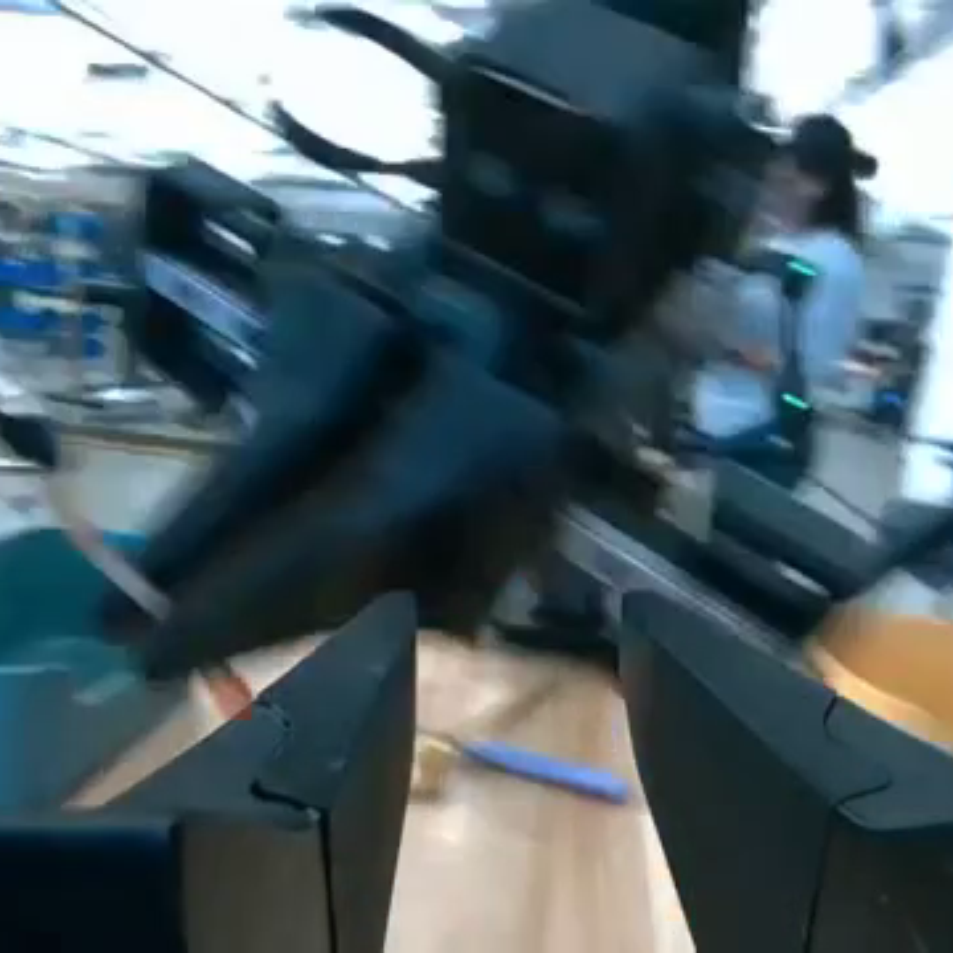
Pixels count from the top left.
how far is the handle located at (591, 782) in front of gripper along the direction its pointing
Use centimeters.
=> 27.9 cm
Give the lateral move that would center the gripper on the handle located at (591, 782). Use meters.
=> 0.066 m to the right
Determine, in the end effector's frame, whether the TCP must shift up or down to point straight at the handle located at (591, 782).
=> down
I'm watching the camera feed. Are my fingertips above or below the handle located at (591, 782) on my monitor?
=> above
